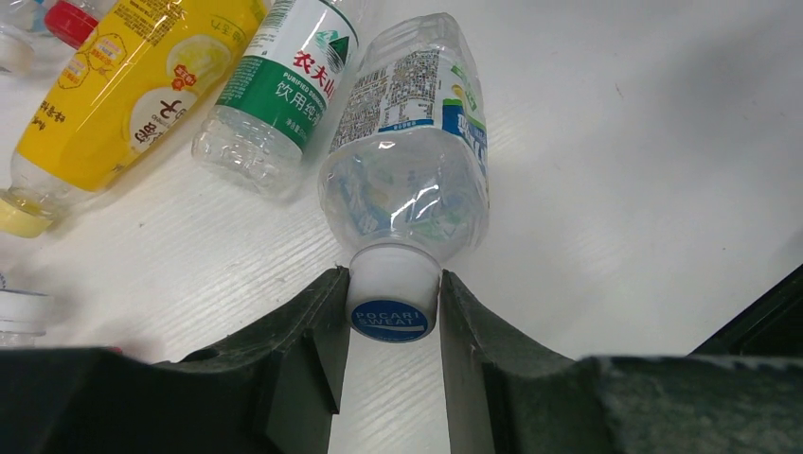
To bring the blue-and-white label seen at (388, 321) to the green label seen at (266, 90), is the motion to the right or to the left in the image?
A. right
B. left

B

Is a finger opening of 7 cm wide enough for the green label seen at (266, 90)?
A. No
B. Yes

B

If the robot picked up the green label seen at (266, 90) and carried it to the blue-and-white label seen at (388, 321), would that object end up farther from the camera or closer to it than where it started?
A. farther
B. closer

B

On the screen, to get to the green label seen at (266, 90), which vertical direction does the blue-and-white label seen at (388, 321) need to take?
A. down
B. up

B

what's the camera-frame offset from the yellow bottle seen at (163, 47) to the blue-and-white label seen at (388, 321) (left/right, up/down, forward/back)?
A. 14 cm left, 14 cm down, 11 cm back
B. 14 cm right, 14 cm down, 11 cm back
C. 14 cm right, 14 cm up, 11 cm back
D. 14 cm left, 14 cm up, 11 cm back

B

